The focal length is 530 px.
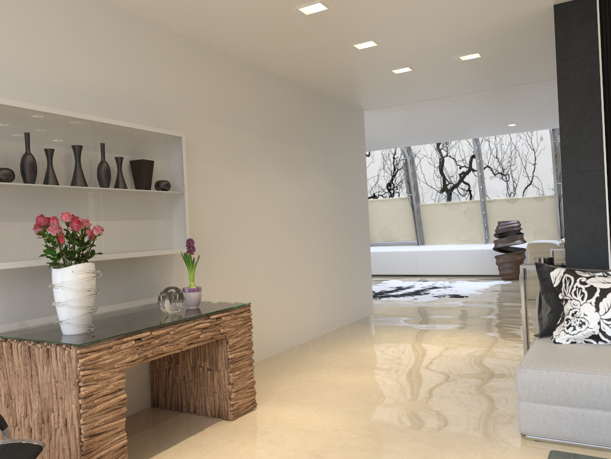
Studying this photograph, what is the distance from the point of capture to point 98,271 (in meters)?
2.85

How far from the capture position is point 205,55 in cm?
461

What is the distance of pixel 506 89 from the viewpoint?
22.0 feet

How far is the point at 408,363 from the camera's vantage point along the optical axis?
4.79 meters

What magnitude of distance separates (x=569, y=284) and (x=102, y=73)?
3.45 m

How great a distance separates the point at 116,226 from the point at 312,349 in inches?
106

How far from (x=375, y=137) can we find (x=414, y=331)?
472 centimetres

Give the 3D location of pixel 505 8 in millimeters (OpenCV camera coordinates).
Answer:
(1559, -1726, 4132)

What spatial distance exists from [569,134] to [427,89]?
2.72 m

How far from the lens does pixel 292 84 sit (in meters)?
5.87

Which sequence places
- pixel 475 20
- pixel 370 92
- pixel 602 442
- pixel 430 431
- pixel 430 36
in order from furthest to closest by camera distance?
pixel 370 92, pixel 430 36, pixel 475 20, pixel 430 431, pixel 602 442

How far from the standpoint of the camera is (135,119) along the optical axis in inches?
153

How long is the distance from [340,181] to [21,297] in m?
4.40

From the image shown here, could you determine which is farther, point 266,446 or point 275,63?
point 275,63

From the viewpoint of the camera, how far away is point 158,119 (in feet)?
13.4

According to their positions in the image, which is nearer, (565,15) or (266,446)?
(266,446)

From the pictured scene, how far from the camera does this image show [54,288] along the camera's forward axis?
9.12ft

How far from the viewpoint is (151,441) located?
3241mm

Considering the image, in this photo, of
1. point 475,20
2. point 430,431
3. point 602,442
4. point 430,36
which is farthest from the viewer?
point 430,36

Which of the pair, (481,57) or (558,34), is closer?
(558,34)

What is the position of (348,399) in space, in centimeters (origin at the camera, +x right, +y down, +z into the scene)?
(31, 124, 385)

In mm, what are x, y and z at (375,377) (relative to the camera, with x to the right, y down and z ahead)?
(576, 1224, 4386)

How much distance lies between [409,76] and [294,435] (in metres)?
4.19
